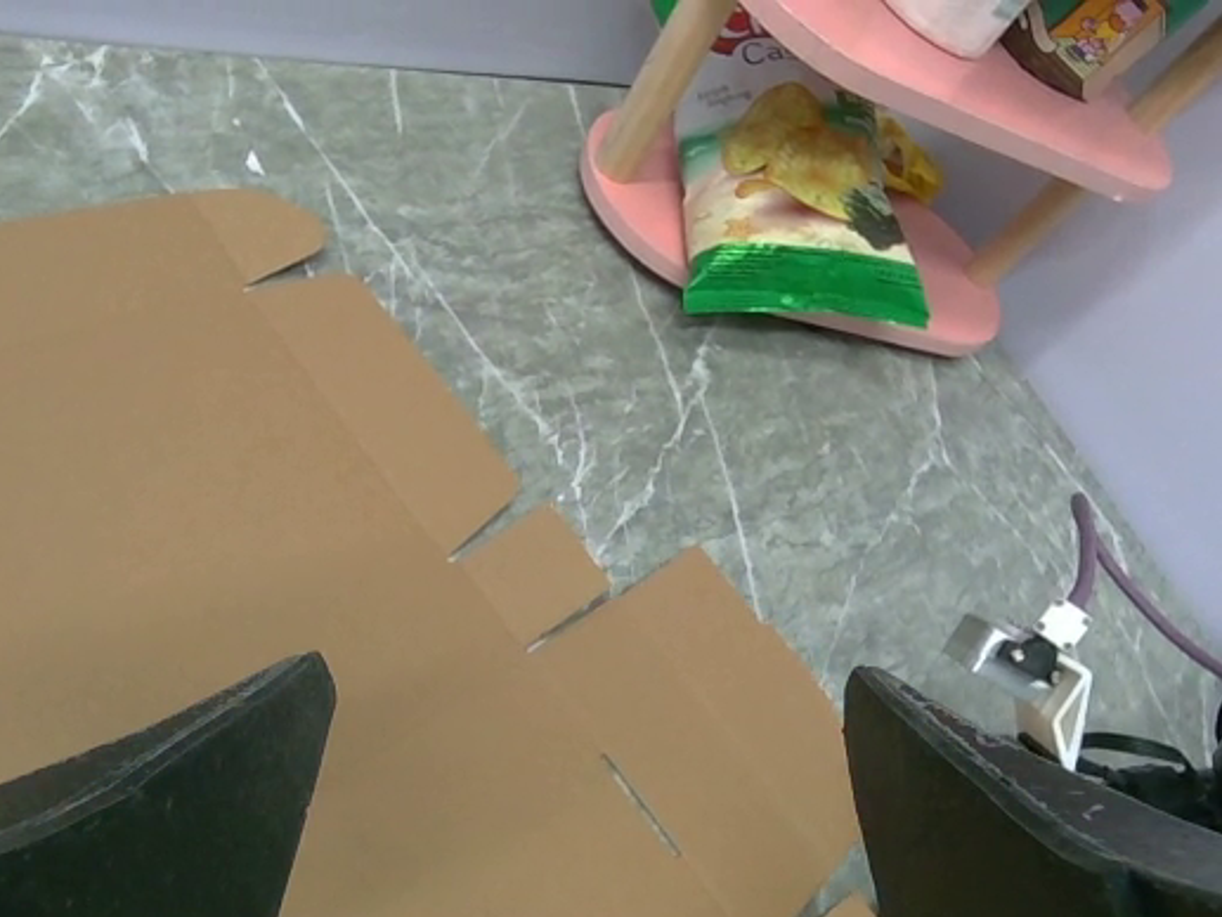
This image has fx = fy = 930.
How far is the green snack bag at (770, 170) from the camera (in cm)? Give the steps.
Real span ≈ 13.3 cm
Edge pixels: (682, 175), (882, 165)
Apparent span = sqrt((882 - 682)^2 + (175 - 165)^2) = 200 px
Distance from the camera = focal length * real span / apparent span = 930 * 13.3 / 200 = 61.8 cm
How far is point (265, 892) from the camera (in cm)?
12.5
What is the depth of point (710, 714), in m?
0.485
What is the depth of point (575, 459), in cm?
52.8
